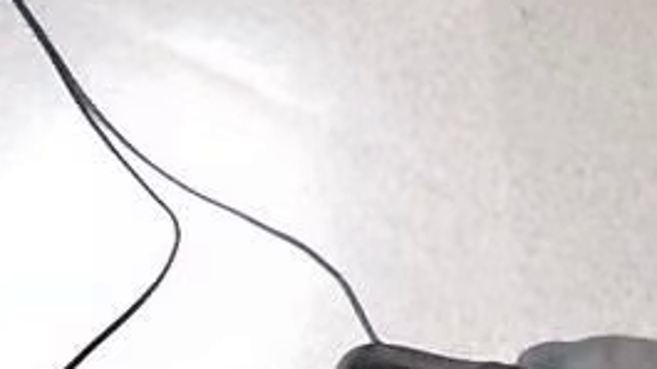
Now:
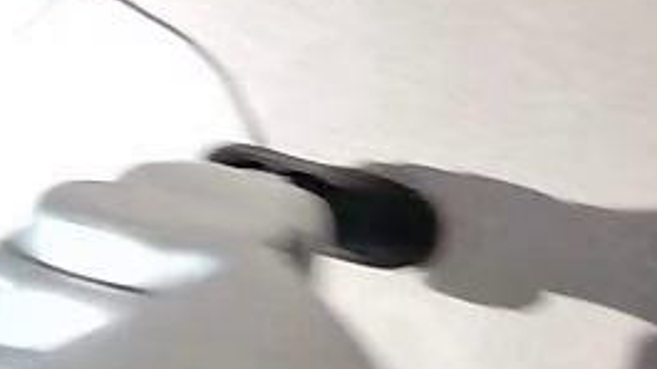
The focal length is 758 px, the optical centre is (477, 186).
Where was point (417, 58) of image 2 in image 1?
[557, 235]
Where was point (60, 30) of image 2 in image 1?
[185, 252]
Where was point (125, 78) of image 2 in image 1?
[252, 295]
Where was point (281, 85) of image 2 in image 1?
[413, 282]
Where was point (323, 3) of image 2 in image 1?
[450, 187]
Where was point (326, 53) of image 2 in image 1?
[457, 241]
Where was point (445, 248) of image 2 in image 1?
out of view
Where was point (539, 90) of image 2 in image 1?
out of view
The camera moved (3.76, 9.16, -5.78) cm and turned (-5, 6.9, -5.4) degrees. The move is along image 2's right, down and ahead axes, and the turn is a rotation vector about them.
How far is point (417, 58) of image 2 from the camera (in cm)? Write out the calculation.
Match in image 1: (557, 235)
Lens distortion: small
Corrected for the turn = (557, 235) rotated by (5, -6.9, 5.4) degrees = (464, 172)
Shift in y = 172 − 58 = 114 px
Pixels from centre = 172 − 186 = -14 px
Depth = (focal length × move down − pixels from centre × move ahead) ÷ shift = (758 × 9.16 − (-14) × (-5.78)) ÷ 114 = (6943.28 − 80.92) ÷ 114 = 6862.36 ÷ 114 = 60.2 cm
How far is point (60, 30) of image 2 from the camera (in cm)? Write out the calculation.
Match in image 1: (185, 252)
Lens distortion: too large to triangulate
Depth ≈ 56.2 cm
